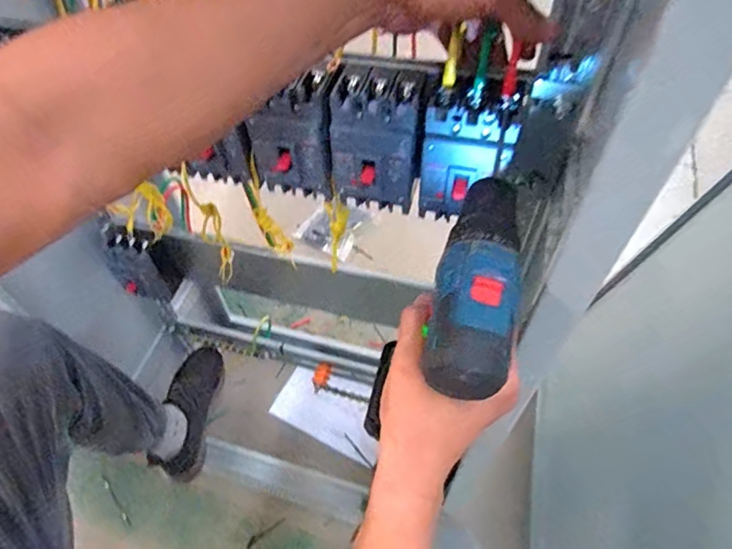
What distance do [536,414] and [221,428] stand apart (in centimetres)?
76.2

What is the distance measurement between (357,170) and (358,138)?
0.03m

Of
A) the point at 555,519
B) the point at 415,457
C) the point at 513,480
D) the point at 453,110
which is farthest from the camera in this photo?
the point at 513,480

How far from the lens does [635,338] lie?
1009 millimetres

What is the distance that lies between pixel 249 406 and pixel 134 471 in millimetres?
315

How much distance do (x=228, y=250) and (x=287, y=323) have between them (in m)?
0.77

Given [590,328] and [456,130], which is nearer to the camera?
[456,130]

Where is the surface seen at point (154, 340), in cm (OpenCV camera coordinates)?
(-46.3, 14.4, 104.4)

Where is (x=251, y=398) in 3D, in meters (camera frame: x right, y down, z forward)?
(-0.293, 0.317, 1.235)

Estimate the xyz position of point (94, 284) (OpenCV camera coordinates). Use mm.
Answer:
(-532, 19, 928)

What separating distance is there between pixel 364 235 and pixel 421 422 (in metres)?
1.31

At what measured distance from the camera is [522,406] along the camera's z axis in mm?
1182

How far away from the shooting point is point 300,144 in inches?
18.14

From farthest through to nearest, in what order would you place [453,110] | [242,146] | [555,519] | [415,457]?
[555,519] → [242,146] → [453,110] → [415,457]

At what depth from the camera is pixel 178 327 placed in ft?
3.44

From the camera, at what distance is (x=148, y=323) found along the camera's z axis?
1024 millimetres

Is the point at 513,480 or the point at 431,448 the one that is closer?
the point at 431,448

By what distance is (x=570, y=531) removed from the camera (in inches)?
39.00

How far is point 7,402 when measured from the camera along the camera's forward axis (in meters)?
0.53

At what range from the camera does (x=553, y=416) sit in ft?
3.69

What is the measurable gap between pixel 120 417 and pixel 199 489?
0.53 meters

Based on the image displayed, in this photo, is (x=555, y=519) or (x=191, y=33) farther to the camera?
(x=555, y=519)

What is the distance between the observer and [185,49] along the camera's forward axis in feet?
0.88
